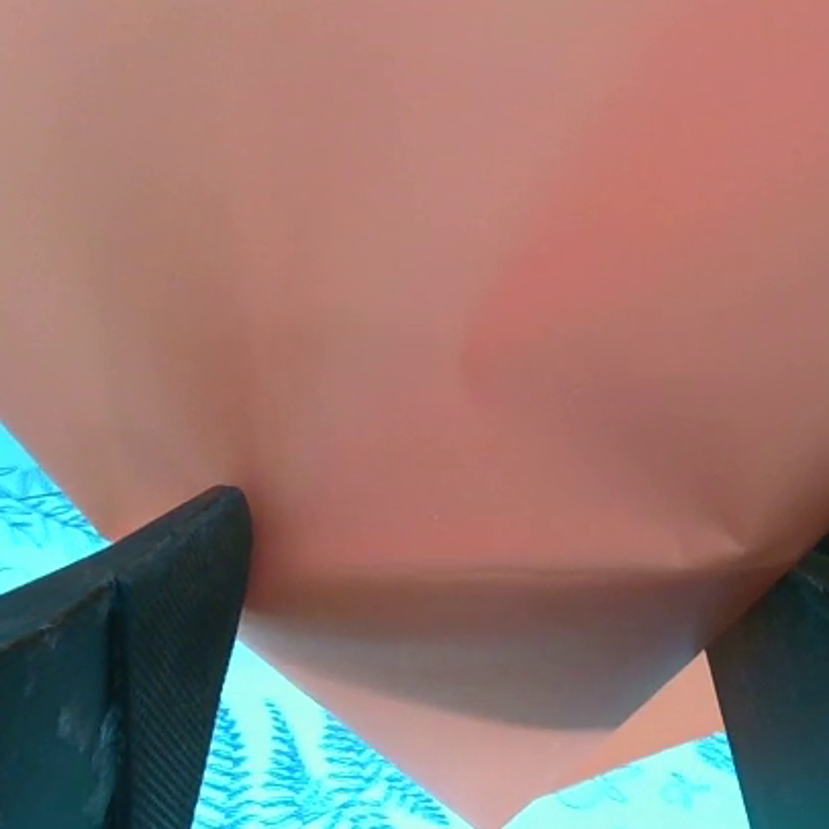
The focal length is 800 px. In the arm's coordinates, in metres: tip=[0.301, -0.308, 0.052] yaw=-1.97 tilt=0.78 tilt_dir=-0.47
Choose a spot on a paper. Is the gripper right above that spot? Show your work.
Paper: at (558, 252)
Where the gripper would land: (464, 506)
Error right in the picture ≈ 0.017 m
Error up in the picture ≈ 0.046 m
Picture right, in the arm's axes = (cos(yaw), sin(yaw)) = (cos(-1.97), sin(-1.97)) = (-0.389, -0.921)
Picture up, in the arm's axes = (-sin(yaw), cos(yaw)) = (0.921, -0.389)
Move = error right × picture right + error up × picture up = 0.017 × (-0.389, -0.921) + 0.046 × (0.921, -0.389) = (0.036, -0.034) m
New position = tip + move = (0.301, -0.308) + (0.036, -0.034) = (0.337, -0.342) m
Distance to move = √(0.036² + (-0.034)²) = 0.050 m
Lined up (within 0.02 m)? 0.050 ≥ 0.02, so no
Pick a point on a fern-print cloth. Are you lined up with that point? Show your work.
Fern-print cloth: at (305, 813)
Where the gripper would land: (464, 506)
Error right in the picture ≈ -0.038 m
Error up in the picture ≈ -0.090 m
Picture right, in the arm's axes = (cos(yaw), sin(yaw)) = (cos(-1.97), sin(-1.97)) = (-0.389, -0.921)
Picture up, in the arm's axes = (-sin(yaw), cos(yaw)) = (0.921, -0.389)
Move = error right × picture right + error up × picture up = -0.038 × (-0.389, -0.921) + (-0.090) × (0.921, -0.389) = (-0.068, 0.070) m
New position = tip + move = (0.301, -0.308) + (-0.068, 0.070) = (0.233, -0.238) m
Distance to move = √((-0.068)² + 0.070²) = 0.098 m
Lined up (within 0.02 m)? 0.098 ≥ 0.02, so no
